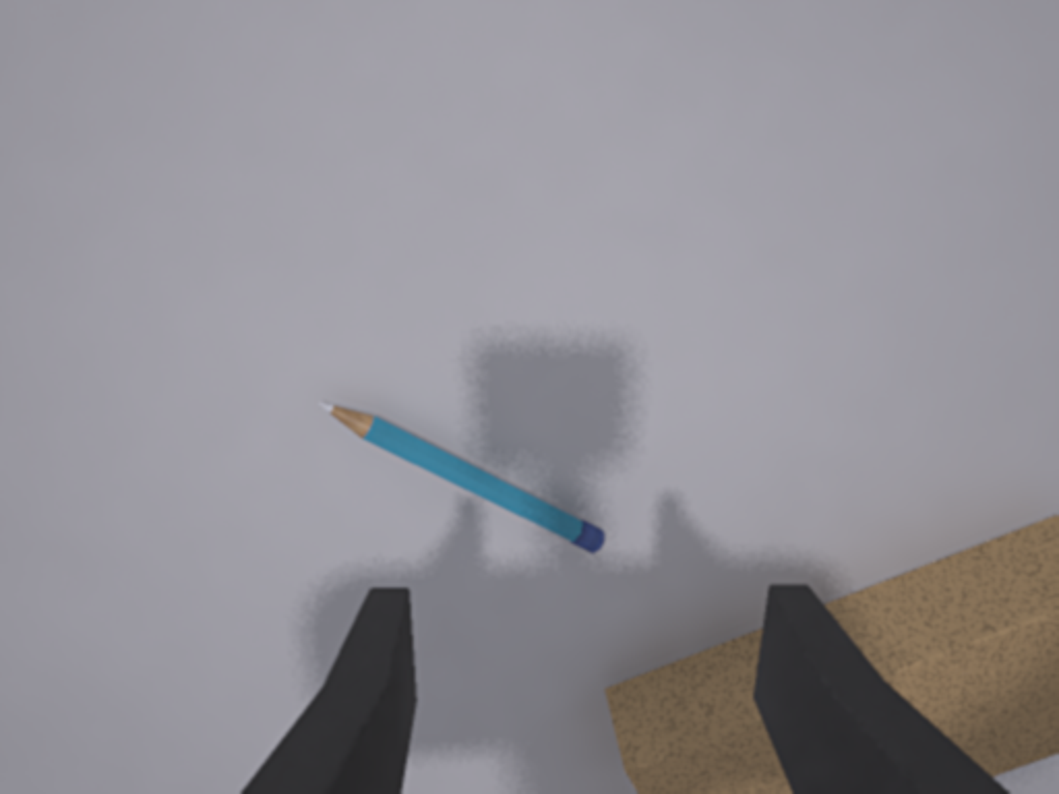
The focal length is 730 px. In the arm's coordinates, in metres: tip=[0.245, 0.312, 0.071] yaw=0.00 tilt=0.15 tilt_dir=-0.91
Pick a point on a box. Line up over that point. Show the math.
Box: pixel (915, 631)
Where the gripper would land: (517, 353)
Offset right in the picture: about 0.118 m
Offset up in the picture: about -0.089 m
Picture right, in the arm's axes = (cos(yaw), sin(yaw)) = (cos(0.00), sin(0.00)) = (1.000, 0.000)
Picture up, in the arm's axes = (-sin(yaw), cos(yaw)) = (0.000, 1.000)
Move = offset right * picture right + offset up * picture up = 0.118 * (1.000, 0.000) + (-0.089) * (0.000, 1.000) = (0.118, -0.089) m
Goal = tip + move = (0.245, 0.312) + (0.118, -0.089) = (0.363, 0.223) m
Length of the move = sqrt(0.118^2 + (-0.089)^2) = 0.148 m
Lined up before moving (within 0.02 m)? 0.148 >= 0.02, so no
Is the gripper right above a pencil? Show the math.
Pencil: pixel (468, 478)
Where the gripper would land: (517, 353)
Offset right in the picture: about -0.015 m
Offset up in the picture: about -0.033 m
Picture right, in the arm's axes = (cos(yaw), sin(yaw)) = (cos(0.00), sin(0.00)) = (1.000, 0.000)
Picture up, in the arm's axes = (-sin(yaw), cos(yaw)) = (0.000, 1.000)
Move = offset right * picture right + offset up * picture up = -0.015 * (1.000, 0.000) + (-0.033) * (0.000, 1.000) = (-0.015, -0.033) m
Goal = tip + move = (0.245, 0.312) + (-0.015, -0.033) = (0.230, 0.279) m
Length of the move = sqrt((-0.015)^2 + (-0.033)^2) = 0.036 m
Lined up (within 0.02 m)? 0.036 >= 0.02, so no
